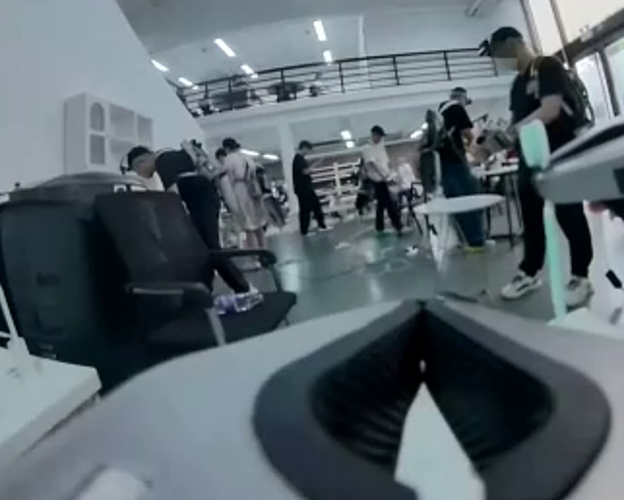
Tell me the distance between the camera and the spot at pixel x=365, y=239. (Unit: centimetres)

Around 413 centimetres.

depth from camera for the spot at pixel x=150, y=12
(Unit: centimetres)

Around 525 centimetres.

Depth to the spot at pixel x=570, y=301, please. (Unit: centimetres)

Around 124 centimetres.

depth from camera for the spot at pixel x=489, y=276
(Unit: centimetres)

Around 198 centimetres.

